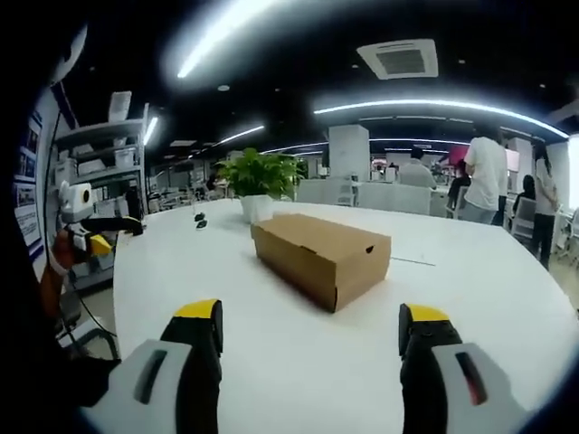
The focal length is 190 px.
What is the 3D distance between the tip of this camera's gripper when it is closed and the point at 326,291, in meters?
0.16

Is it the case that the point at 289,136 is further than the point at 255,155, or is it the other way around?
the point at 289,136

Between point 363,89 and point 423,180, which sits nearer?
point 423,180

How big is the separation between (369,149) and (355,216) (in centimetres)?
535.4

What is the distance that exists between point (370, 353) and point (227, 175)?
779 millimetres

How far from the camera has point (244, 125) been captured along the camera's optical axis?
14.753 ft

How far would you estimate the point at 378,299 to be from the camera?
0.973 ft

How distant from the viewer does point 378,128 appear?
17.055 feet

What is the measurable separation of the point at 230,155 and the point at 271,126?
171.6 centimetres

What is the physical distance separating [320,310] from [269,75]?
10.574 ft

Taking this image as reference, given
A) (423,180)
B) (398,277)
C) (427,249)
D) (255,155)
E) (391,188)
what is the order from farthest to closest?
1. (423,180)
2. (391,188)
3. (255,155)
4. (427,249)
5. (398,277)

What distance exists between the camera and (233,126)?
4.41 meters

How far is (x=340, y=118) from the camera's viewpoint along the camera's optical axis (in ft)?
15.88

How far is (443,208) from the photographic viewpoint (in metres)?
2.28

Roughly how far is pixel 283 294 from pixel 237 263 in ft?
0.59

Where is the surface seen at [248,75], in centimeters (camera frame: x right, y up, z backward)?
(-86.2, 225.8, -222.3)

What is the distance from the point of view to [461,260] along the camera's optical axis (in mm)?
377

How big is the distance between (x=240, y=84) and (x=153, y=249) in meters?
3.12

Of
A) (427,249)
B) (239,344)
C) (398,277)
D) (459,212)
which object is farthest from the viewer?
(459,212)

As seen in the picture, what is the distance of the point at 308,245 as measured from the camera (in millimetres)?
314

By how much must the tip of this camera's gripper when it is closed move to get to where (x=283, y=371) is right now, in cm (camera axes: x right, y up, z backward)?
(-3.5, -12.1, -4.3)

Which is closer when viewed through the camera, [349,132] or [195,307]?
[195,307]

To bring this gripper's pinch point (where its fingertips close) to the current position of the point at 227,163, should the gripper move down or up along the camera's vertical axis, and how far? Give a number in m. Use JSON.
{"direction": "up", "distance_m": 0.294}

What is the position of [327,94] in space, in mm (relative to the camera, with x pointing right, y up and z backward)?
(455, 2479, -3120)

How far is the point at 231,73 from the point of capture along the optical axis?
2068mm

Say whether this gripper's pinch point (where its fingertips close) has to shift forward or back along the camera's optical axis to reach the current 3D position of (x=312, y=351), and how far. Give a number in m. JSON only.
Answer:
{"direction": "forward", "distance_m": 0.075}

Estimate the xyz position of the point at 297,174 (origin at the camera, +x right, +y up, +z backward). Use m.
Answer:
(-0.029, 0.209, -0.833)
